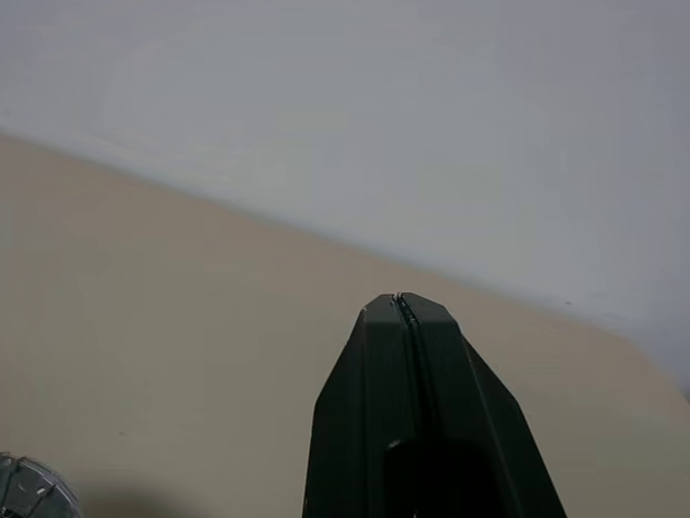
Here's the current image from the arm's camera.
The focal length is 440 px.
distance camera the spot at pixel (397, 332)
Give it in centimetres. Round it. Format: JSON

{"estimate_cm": 7}

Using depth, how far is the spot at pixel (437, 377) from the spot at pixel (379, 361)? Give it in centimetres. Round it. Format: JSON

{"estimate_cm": 1}

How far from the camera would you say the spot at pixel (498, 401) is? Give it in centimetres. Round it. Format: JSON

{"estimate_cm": 6}

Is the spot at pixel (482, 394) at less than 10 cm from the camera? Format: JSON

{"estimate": true}

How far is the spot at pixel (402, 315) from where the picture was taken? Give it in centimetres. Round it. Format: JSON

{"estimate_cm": 8}

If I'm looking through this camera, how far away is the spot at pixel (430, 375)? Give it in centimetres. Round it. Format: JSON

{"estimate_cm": 7}

